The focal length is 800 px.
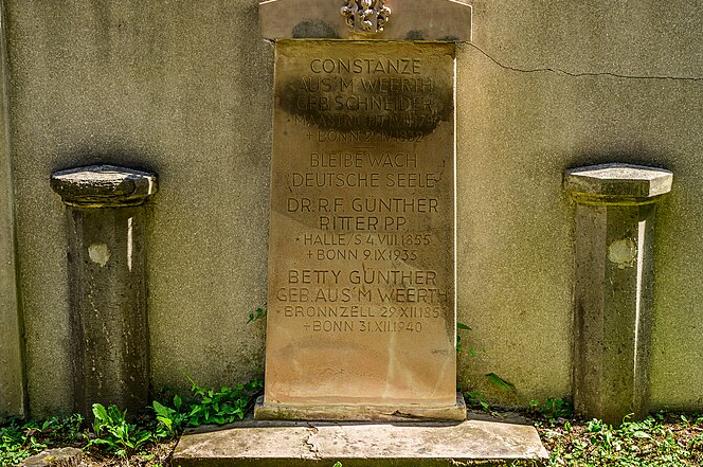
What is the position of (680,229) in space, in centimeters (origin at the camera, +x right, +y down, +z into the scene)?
(174, -2, 422)

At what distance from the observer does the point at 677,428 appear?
416 cm

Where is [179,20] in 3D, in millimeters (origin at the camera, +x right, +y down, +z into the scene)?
(-877, -1085, 4101)

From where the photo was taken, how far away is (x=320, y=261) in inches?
155

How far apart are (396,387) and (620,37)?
2111 mm

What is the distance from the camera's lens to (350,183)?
154 inches

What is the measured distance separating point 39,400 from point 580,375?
2.91 m

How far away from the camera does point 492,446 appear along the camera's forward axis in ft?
12.3

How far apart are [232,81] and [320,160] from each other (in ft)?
2.23

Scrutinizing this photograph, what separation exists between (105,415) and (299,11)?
7.16 ft

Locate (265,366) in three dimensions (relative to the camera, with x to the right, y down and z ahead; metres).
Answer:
(-0.45, 0.70, 4.24)

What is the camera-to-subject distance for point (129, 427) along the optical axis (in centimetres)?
403

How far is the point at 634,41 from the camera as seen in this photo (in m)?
4.07

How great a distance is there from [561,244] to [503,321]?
521 millimetres

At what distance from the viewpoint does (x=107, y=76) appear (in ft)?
13.6

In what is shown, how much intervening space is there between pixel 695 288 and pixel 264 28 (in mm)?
2626

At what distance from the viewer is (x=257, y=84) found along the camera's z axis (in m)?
4.15

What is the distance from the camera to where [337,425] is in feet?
13.0
